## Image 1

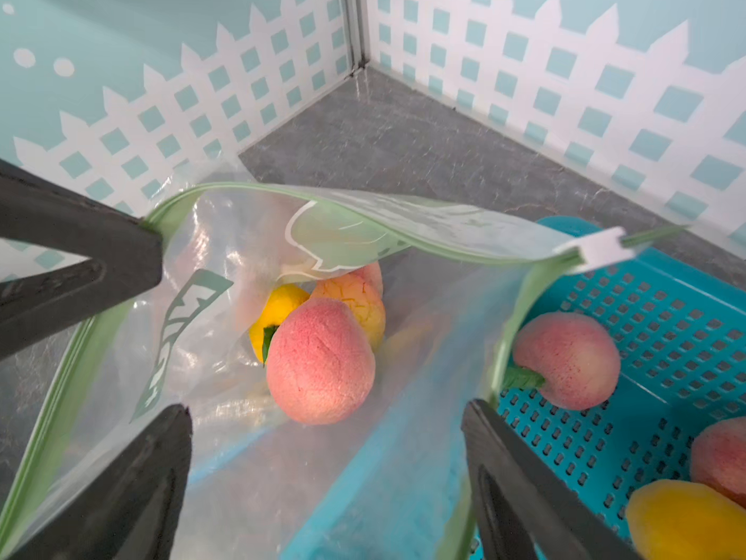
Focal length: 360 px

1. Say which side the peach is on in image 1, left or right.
right
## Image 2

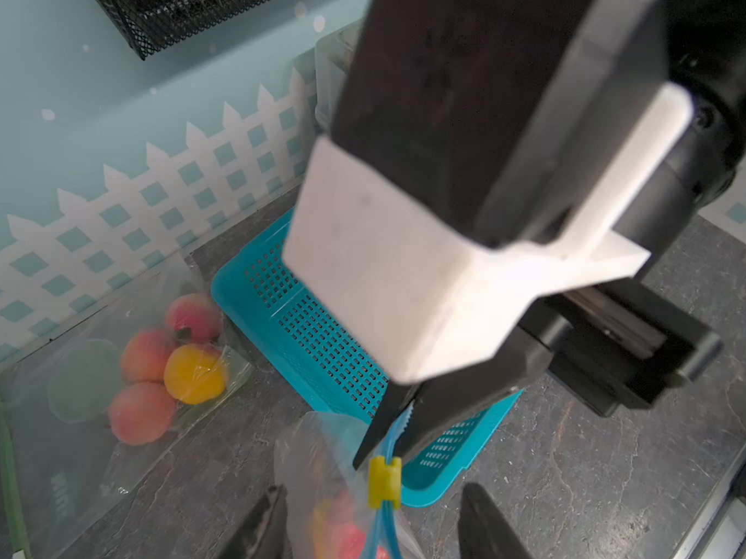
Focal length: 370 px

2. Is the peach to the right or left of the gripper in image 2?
left
